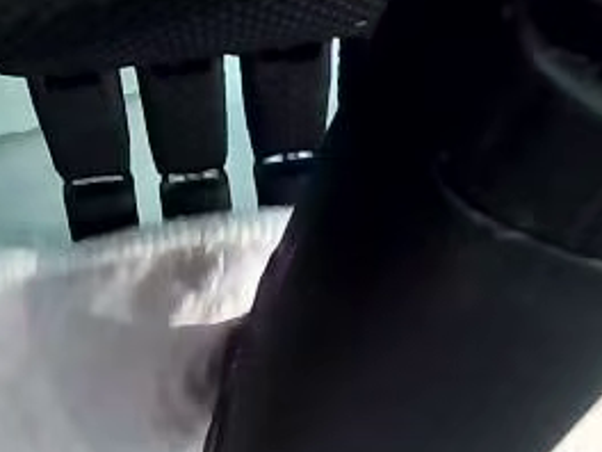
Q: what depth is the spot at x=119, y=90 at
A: 11.5 centimetres
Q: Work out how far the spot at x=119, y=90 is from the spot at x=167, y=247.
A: 2.8 centimetres
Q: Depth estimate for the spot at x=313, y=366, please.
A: 6.5 centimetres
